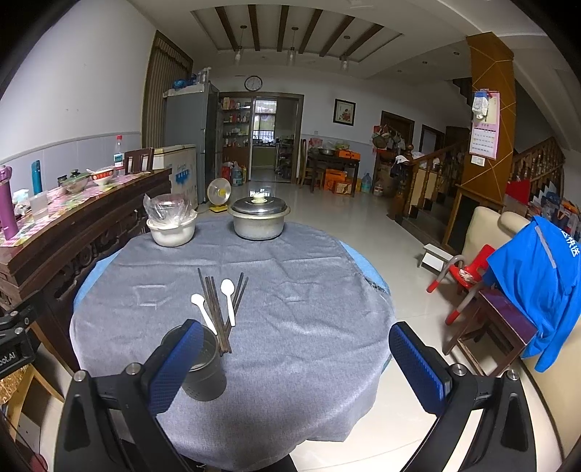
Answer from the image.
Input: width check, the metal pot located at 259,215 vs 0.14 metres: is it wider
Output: Yes
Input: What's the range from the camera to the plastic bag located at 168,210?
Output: Roughly 0.601 metres
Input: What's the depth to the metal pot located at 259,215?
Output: Roughly 0.696 metres
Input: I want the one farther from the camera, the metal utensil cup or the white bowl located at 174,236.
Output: The white bowl
